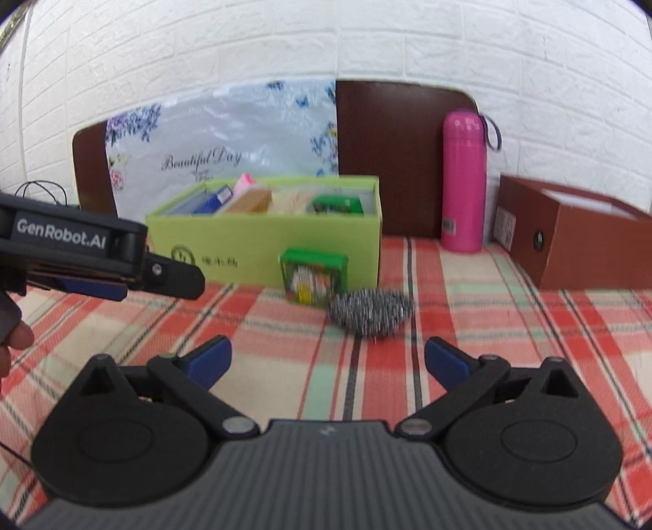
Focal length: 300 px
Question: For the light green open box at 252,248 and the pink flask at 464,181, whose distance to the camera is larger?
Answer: pink flask

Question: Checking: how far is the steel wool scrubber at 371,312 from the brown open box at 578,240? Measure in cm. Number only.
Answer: 26.2

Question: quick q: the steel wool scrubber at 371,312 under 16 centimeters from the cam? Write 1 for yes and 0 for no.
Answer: 0

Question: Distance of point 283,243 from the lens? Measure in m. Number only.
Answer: 0.304

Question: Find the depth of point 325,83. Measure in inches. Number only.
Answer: 15.2

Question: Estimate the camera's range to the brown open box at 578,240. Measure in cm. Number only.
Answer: 25.9

